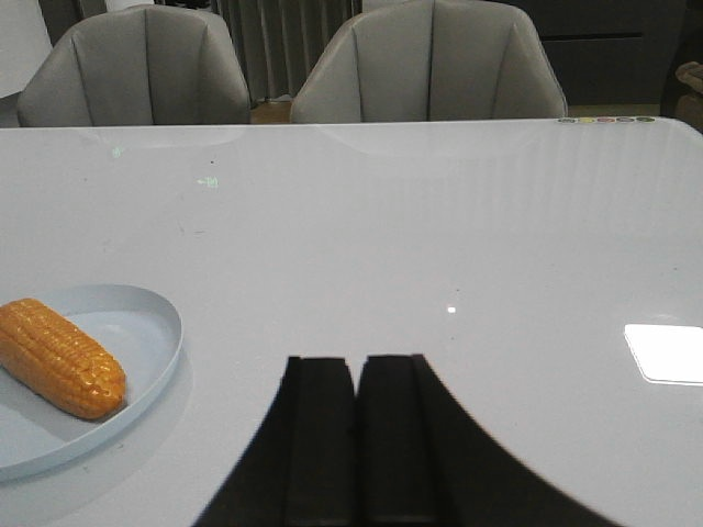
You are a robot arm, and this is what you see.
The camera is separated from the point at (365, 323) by 0.41 m.
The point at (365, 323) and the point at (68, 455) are 0.21 m apart.
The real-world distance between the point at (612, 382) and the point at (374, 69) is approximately 0.81 m.
